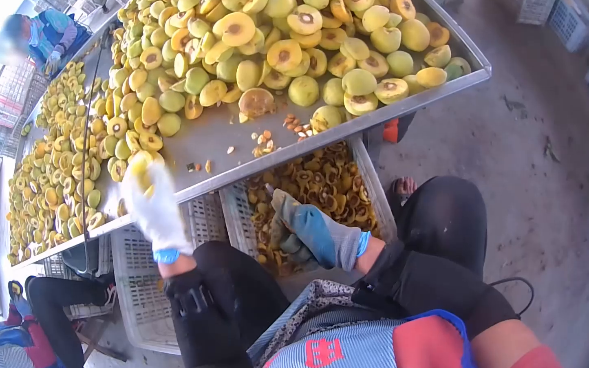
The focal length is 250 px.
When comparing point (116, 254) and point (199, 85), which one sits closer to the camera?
point (199, 85)

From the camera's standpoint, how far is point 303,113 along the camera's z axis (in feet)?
1.50

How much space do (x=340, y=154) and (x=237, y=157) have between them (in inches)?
12.84

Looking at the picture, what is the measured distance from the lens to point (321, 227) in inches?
12.40

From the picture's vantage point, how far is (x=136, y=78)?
0.50m

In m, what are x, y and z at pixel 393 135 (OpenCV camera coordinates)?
(0.315, -0.147, 0.741)

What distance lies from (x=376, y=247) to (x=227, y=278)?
0.686 feet

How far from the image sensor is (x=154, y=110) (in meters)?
0.49

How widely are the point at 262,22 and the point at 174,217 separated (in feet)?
1.34

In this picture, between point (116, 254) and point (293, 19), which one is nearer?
point (293, 19)

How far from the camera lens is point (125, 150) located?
0.53m

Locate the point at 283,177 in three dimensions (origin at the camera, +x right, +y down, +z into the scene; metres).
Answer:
(-0.030, -0.018, 0.723)

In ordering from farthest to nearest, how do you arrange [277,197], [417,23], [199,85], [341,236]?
[199,85], [417,23], [277,197], [341,236]

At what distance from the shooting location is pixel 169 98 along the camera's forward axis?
488 millimetres

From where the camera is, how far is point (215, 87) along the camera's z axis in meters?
0.46

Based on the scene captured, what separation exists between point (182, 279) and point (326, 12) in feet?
1.75

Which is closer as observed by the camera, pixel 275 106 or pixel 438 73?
pixel 438 73

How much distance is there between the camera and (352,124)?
36.7 centimetres

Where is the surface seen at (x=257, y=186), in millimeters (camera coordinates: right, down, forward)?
(-107, 6, 733)

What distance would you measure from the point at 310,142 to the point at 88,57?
1352mm

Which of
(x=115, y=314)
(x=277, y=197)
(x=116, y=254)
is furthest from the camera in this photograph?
(x=115, y=314)

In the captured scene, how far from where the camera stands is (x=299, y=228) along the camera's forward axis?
32.0 cm

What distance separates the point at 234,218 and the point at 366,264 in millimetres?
377
